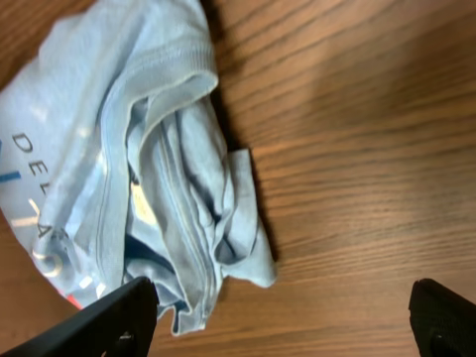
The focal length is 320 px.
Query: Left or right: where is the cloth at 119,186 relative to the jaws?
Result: left
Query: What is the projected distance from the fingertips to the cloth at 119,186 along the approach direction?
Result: 0.107 metres
